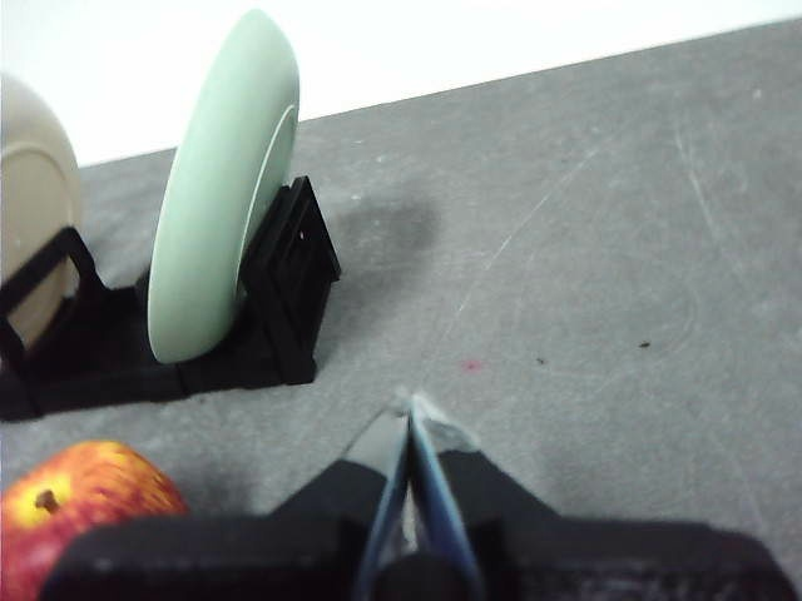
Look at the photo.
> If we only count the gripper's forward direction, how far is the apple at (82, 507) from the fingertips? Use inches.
Still 1.8in.
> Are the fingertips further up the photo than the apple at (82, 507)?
Yes.
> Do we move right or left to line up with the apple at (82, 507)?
Left, that's it.
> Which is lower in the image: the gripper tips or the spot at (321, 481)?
In the image, the spot at (321, 481) appears lower than the gripper tips.
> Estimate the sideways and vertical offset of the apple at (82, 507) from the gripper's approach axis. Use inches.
You'd move 4.6in left and 2.7in down.
